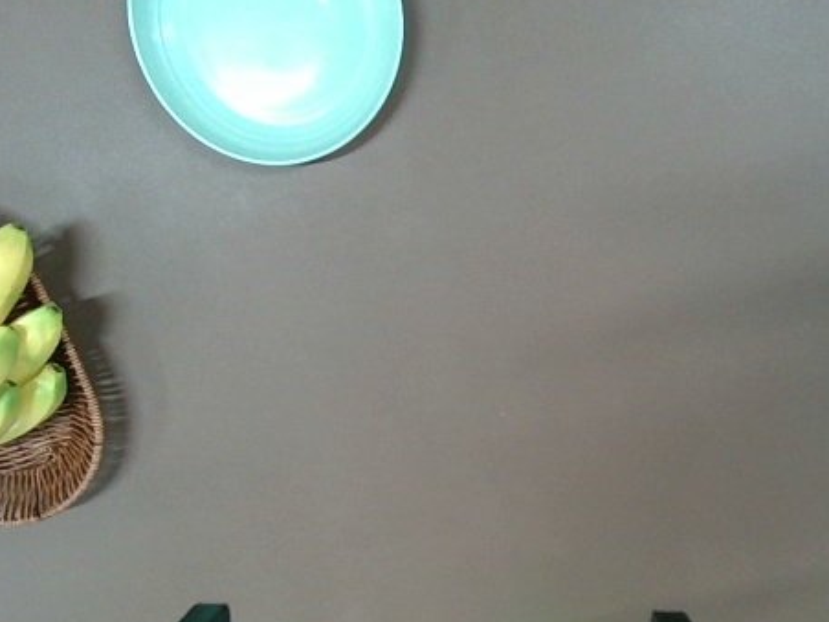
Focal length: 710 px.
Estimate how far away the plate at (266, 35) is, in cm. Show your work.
True size ≈ 19.4 cm
Edges: (134, 49), (402, 49)
Size in pixels = 402 − 134 = 268 px
Depth = focal length × true size / size in pixels = 710 × 19.4 / 268 = 51.4 cm
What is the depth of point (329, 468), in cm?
64.5
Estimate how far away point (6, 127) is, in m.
0.552
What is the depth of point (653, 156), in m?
0.567
